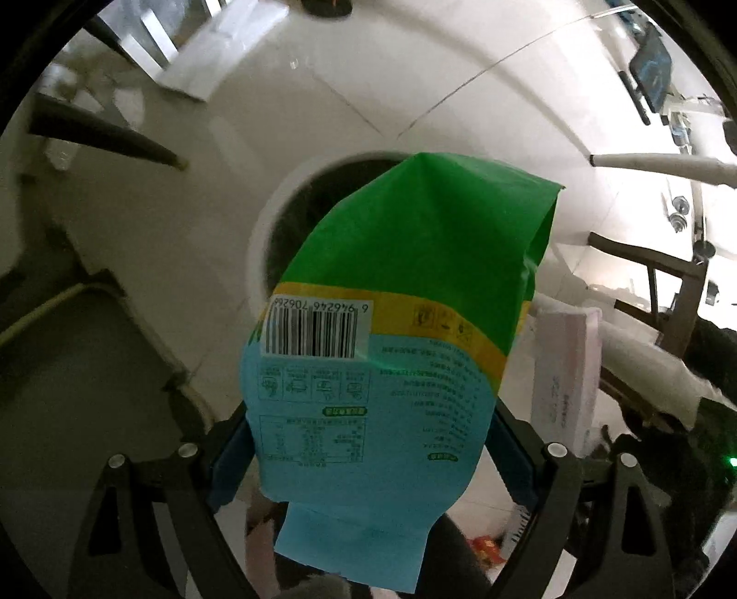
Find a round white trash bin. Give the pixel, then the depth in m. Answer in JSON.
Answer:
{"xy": [271, 216], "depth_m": 0.247}

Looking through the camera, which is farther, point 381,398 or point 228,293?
point 228,293

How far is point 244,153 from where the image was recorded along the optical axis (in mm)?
396

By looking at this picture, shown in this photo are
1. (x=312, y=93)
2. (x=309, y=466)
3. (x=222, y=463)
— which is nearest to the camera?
(x=222, y=463)

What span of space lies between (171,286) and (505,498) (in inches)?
60.89

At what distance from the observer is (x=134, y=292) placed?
41.7 centimetres

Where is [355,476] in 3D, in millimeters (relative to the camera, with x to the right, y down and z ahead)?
(-6, 59, 91)

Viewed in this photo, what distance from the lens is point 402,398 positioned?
0.089m

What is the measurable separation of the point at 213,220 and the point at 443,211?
47.4 cm

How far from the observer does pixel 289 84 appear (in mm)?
367

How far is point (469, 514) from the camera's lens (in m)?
1.015

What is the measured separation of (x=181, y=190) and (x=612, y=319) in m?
1.423

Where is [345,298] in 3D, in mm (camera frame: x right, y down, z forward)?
(-8, -4, 83)

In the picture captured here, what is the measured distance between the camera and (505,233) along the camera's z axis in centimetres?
7.3

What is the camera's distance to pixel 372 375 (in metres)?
0.087

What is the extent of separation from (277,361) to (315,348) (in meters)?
0.012

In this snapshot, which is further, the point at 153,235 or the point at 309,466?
the point at 153,235

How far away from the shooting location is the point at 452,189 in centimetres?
8.0

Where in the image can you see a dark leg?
(101, 133)
